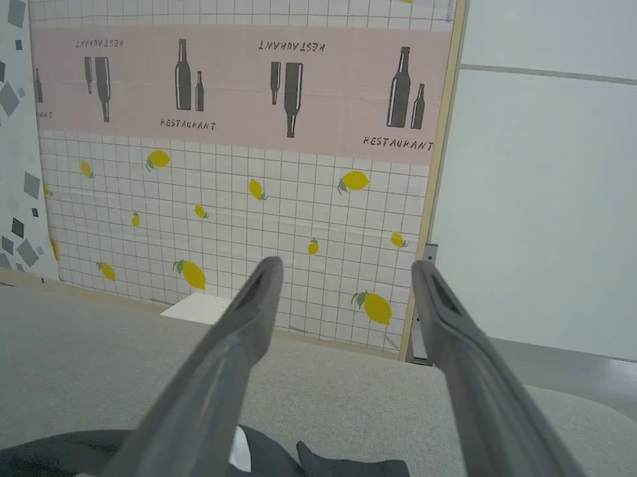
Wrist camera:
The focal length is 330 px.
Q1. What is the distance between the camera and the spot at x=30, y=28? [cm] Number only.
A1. 101.1

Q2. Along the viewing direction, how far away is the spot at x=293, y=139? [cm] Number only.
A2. 89.0

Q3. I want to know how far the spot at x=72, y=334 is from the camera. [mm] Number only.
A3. 449

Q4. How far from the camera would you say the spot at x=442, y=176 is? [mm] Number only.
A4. 988

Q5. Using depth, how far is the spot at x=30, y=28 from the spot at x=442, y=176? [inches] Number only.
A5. 54.0

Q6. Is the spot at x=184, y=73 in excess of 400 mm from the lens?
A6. Yes

